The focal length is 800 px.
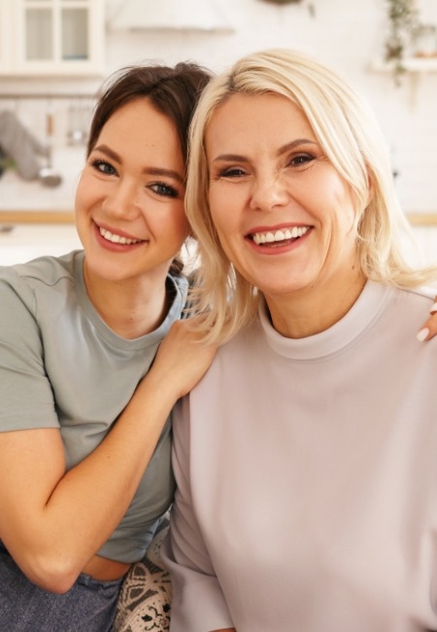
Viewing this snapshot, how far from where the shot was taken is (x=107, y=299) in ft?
4.97

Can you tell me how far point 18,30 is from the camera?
168 inches

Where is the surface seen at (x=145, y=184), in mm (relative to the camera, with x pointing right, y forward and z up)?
(-133, 1460, 239)

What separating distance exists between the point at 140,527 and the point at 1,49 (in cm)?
346

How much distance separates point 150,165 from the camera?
144cm

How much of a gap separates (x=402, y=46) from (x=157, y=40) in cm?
139

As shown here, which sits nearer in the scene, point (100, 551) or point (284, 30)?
point (100, 551)

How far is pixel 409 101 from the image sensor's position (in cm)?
462

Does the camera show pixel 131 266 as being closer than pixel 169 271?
Yes

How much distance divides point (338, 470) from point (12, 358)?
563mm

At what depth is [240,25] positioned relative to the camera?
4609mm

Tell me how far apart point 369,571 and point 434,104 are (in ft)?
12.8

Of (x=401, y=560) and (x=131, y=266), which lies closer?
(x=401, y=560)

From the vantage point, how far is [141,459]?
139 centimetres

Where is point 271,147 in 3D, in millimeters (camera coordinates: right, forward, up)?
(83, 1267, 266)

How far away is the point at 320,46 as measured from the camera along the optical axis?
460 centimetres

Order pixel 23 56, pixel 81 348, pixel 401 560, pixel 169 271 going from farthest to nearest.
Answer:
pixel 23 56, pixel 169 271, pixel 81 348, pixel 401 560

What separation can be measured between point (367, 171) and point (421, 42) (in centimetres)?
347

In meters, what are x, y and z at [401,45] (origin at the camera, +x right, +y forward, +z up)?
(1.01, 4.43, 1.49)

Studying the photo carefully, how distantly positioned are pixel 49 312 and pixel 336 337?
50 cm

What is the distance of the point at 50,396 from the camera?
4.44ft

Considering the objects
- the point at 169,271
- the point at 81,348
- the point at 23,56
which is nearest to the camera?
the point at 81,348

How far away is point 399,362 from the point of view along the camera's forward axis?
1.27m
